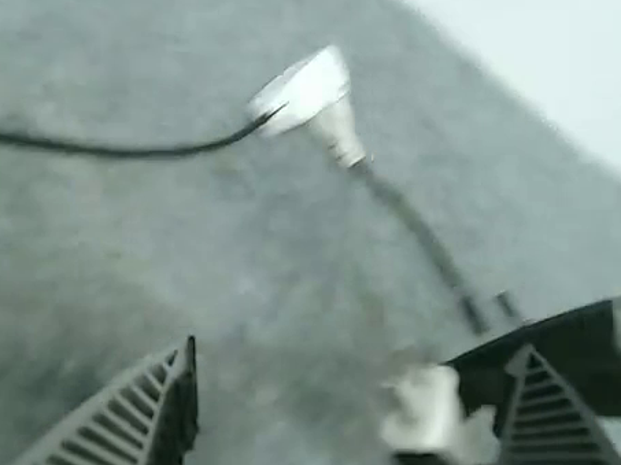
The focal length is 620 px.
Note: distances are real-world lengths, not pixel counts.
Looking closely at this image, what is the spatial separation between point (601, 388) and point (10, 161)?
7.22 inches

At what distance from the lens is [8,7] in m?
0.223

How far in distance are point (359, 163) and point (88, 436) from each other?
274mm

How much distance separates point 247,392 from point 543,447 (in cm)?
14.6

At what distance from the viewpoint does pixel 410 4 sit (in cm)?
49.4

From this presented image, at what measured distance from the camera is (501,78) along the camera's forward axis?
0.565 m

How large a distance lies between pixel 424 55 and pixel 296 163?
0.217m

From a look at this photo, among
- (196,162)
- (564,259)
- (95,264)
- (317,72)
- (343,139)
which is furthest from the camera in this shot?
(564,259)

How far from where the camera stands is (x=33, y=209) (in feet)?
0.638

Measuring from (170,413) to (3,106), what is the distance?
0.151 meters

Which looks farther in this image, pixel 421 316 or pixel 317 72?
pixel 421 316

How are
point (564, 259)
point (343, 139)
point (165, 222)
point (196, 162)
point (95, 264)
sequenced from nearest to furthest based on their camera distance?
point (95, 264) < point (165, 222) < point (196, 162) < point (343, 139) < point (564, 259)

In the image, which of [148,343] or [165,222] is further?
[165,222]

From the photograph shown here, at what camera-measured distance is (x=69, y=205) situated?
205 mm

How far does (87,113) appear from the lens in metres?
0.227

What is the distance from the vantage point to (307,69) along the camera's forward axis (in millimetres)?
294

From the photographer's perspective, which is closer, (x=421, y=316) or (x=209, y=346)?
(x=209, y=346)

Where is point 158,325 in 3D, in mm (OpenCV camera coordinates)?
(-53, 32, 209)

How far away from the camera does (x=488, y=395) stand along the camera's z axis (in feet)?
0.575

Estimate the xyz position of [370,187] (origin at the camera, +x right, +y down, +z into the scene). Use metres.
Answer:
(0.033, -0.025, 0.346)

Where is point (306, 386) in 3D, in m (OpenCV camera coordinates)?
(-0.002, 0.062, 0.247)

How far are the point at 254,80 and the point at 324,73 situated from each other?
3.6 cm

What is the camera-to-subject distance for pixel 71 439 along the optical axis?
3.44 inches
